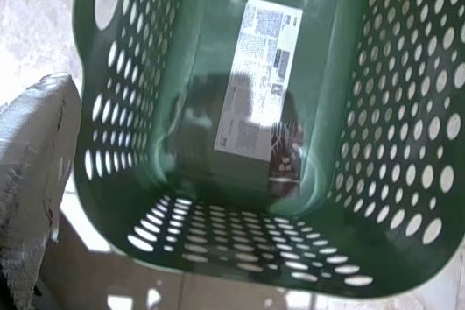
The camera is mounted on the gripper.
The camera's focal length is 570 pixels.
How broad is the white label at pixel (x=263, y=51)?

Maybe 72 millimeters.

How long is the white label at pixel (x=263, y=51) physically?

That's around 193 millimeters.

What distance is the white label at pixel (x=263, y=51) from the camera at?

Roughly 702 millimeters from the viewpoint.

